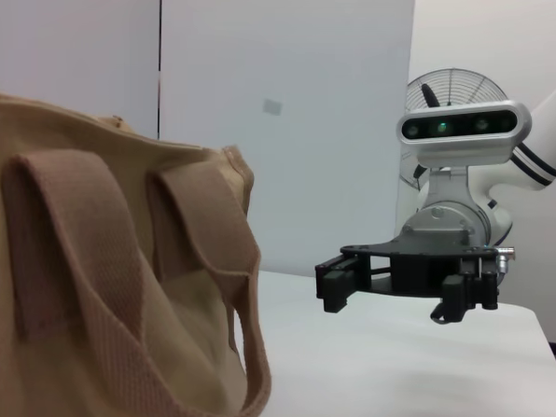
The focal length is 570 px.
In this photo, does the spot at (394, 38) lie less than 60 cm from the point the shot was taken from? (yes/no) no
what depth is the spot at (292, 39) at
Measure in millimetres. 912 mm
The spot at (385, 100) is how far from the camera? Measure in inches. 34.2 in
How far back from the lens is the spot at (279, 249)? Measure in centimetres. 96.4 cm
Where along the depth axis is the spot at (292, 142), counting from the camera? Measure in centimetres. 93.3 cm
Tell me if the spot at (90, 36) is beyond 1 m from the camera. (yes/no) no
